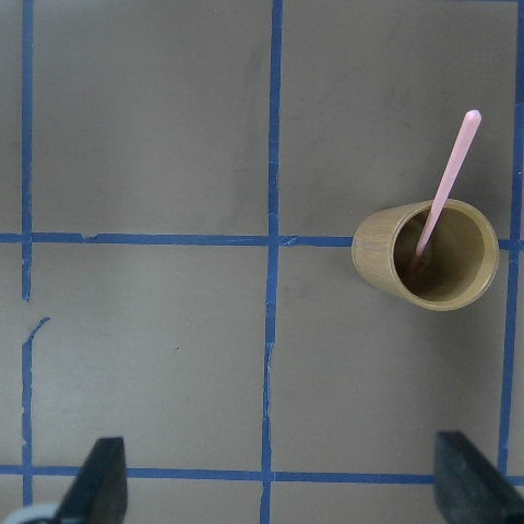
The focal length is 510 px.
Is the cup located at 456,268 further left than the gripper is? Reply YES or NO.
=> NO
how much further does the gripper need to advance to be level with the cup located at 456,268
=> approx. 271 millimetres
